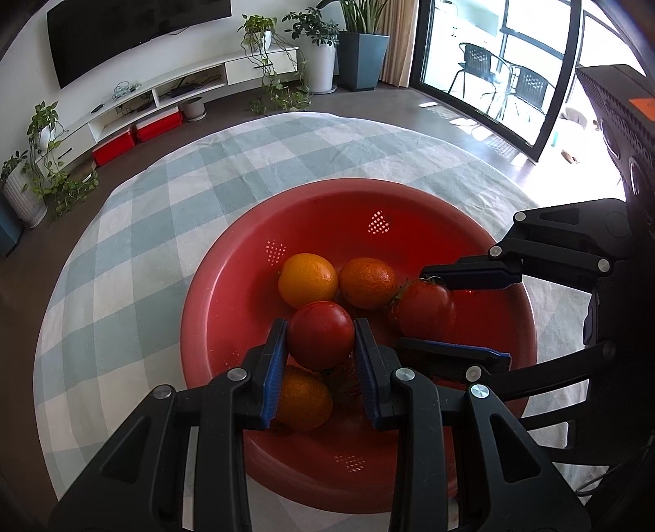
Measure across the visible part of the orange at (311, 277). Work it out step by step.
Actual size ≈ 3.8 cm
Opposite edges: (278, 286), (336, 272)
Size in the image = sqrt((336 - 278)^2 + (286 - 272)^2) = 60 px
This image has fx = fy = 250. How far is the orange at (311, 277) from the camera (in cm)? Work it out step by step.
Distance from the camera = focal length * actual size / size in the image = 250 * 3.8 / 60 = 15.8 cm
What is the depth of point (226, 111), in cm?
150.6
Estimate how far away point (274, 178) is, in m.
0.265
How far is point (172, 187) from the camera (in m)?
0.262
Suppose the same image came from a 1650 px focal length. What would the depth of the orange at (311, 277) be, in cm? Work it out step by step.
Distance from the camera = focal length * actual size / size in the image = 1650 * 3.8 / 60 = 104.5 cm
